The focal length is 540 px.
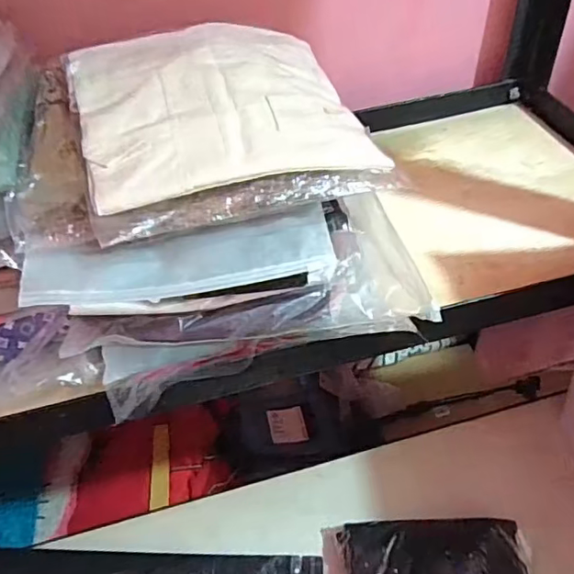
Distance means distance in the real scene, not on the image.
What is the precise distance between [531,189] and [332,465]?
0.428 metres

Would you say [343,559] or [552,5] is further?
[552,5]

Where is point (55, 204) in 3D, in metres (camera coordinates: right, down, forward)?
(-0.184, -0.066, 0.433)

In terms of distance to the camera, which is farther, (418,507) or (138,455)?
(138,455)

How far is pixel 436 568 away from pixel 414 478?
0.122 metres

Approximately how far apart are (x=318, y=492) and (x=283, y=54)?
0.478m

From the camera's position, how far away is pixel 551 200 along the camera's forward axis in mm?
675

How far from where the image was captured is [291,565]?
56.9 centimetres

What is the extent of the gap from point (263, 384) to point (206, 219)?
0.793m

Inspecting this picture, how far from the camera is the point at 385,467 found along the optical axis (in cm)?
63.2

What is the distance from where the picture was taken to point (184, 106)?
466 millimetres

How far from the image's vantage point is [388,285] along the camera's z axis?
0.529 metres

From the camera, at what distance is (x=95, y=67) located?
1.682 feet

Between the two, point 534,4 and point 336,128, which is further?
point 534,4

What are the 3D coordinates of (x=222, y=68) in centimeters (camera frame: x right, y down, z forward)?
(-5.9, -20.0, 49.9)

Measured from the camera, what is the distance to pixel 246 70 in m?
0.502

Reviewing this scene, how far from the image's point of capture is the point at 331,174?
0.436 metres

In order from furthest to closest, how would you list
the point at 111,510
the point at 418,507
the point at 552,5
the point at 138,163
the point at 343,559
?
the point at 111,510 → the point at 552,5 → the point at 418,507 → the point at 343,559 → the point at 138,163

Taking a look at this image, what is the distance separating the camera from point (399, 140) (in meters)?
0.763

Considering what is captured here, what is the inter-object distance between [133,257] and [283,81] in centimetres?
21.6

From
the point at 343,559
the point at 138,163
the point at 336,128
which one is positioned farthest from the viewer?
the point at 343,559

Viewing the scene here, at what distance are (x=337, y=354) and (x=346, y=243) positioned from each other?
0.645 meters

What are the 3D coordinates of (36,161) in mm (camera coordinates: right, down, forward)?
(-216, -108, 470)
